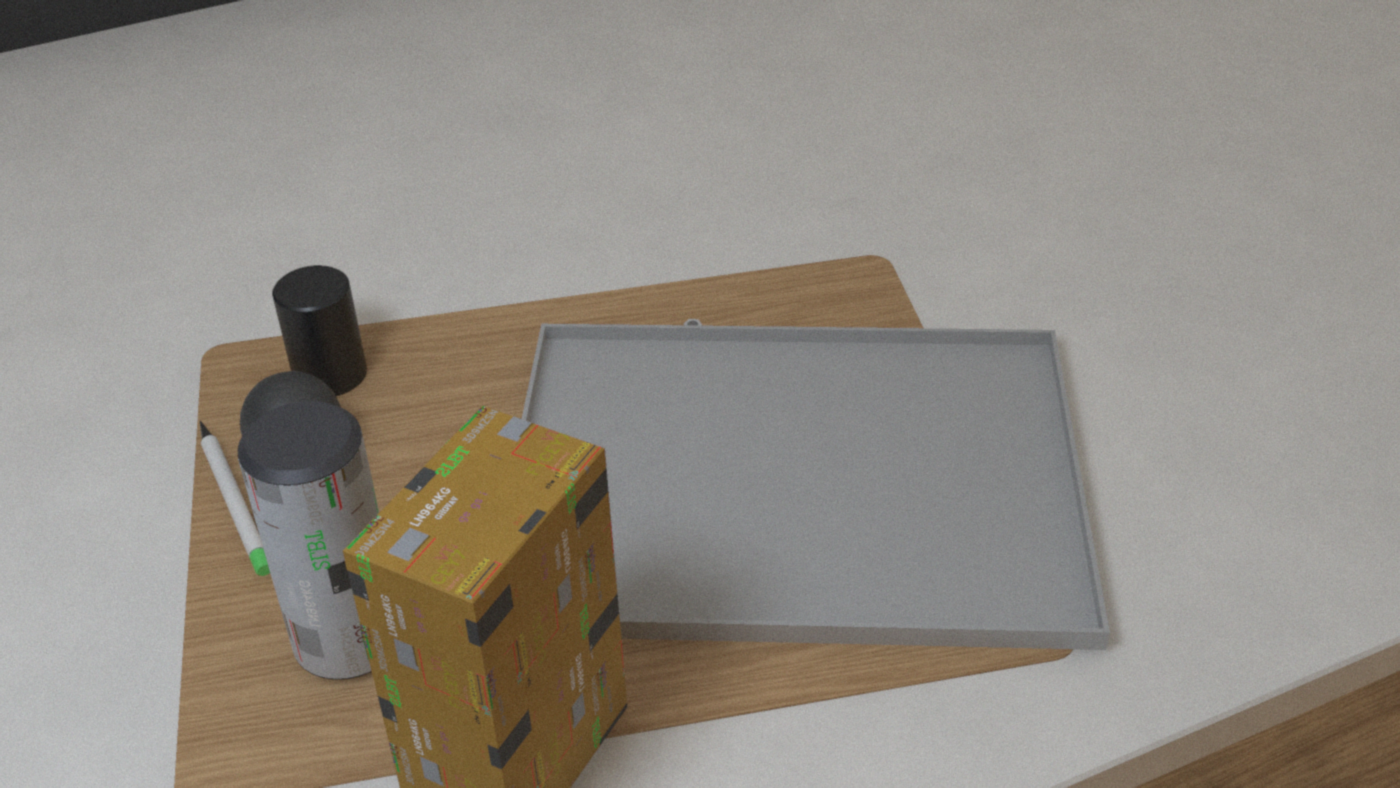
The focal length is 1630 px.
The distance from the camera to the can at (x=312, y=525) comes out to 69.7 cm.
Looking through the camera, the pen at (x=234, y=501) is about 84.9 cm away.
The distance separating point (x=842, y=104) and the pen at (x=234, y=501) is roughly 53.4 cm.
